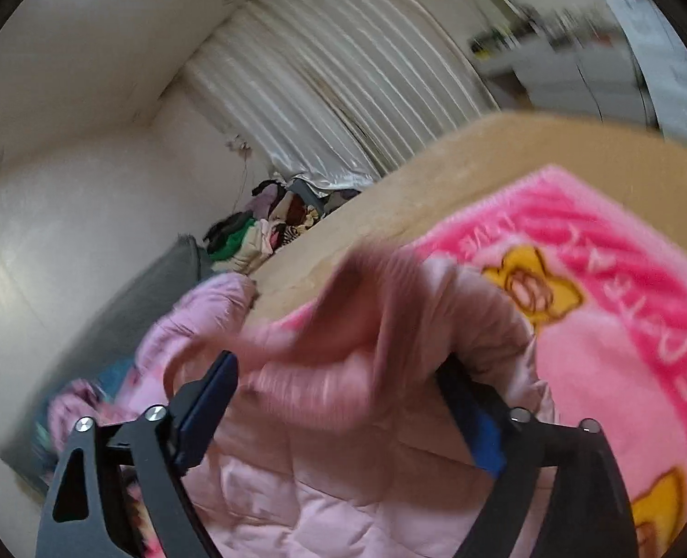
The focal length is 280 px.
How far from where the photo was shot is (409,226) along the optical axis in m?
0.75

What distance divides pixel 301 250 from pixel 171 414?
4.556 ft

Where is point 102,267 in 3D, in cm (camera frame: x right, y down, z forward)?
(-169.3, -8.9, 144.5)

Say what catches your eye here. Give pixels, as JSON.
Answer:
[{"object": "bunched sleeve", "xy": [385, 320]}]

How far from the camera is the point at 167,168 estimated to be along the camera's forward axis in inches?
92.93

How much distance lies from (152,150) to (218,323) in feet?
8.21

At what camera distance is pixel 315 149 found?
2.38 meters

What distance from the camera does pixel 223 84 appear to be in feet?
6.77

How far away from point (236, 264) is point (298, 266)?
0.90 m

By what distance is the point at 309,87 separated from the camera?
6.745ft

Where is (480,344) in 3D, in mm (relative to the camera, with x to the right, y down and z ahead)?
(51, 24, 94)

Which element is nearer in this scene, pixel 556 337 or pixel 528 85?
pixel 556 337

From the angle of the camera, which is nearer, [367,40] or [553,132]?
[553,132]

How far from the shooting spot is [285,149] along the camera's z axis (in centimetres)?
242.5

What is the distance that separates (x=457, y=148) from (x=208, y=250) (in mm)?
1859

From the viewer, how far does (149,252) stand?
1827mm

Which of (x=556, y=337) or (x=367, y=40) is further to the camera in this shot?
(x=367, y=40)

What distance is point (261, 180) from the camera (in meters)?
2.65
